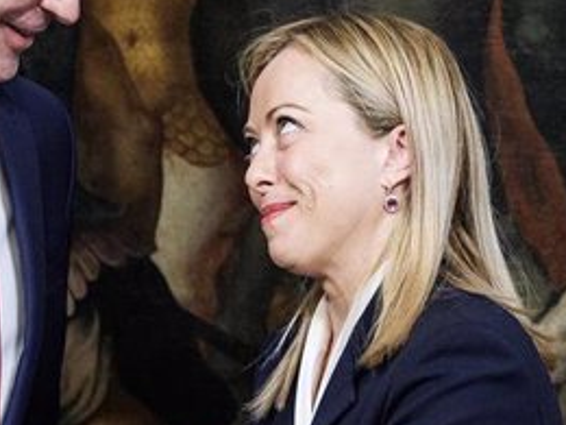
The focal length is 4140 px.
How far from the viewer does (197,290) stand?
9.41 meters

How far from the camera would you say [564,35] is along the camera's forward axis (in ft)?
29.8

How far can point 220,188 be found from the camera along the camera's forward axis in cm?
938

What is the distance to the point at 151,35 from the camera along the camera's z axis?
9.36 meters

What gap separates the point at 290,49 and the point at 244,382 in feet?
12.1

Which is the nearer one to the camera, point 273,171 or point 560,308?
point 273,171

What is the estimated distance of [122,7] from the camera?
9.35m

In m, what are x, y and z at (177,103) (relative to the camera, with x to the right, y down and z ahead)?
(-0.24, -0.25, 9.37)

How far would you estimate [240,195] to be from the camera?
939 centimetres

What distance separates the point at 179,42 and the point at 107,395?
0.82 metres

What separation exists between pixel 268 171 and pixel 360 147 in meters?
0.17

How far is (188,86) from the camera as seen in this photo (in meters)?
9.37

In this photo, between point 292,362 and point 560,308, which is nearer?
point 292,362

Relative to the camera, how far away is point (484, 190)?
224 inches

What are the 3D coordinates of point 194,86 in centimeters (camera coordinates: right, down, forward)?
(-20, -29, 937)

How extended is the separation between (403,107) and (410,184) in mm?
111

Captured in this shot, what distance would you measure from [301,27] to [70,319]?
3627 mm

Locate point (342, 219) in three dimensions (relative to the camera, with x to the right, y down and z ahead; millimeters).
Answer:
(82, 9, 5673)

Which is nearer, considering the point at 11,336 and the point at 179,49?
the point at 11,336

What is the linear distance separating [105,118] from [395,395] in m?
4.09

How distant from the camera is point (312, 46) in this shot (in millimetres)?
5757
